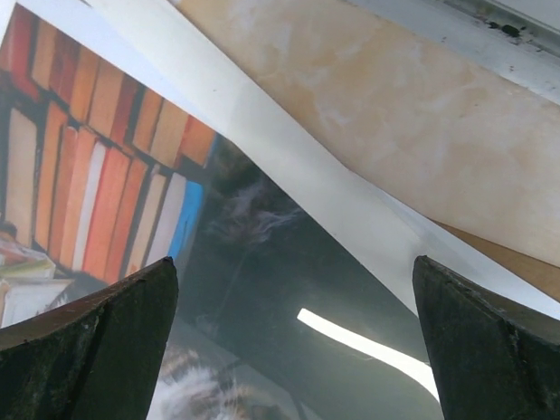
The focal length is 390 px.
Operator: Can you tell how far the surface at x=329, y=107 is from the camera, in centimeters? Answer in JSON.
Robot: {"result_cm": 14.6}
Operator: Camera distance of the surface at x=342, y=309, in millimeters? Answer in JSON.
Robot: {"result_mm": 168}
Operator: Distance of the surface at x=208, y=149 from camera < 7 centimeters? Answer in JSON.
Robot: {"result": false}
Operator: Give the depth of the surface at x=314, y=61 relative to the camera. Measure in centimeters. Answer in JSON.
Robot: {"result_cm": 14.4}
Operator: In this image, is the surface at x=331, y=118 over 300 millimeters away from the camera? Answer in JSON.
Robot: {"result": false}
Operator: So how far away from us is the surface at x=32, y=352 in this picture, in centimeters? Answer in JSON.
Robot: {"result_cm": 7.1}
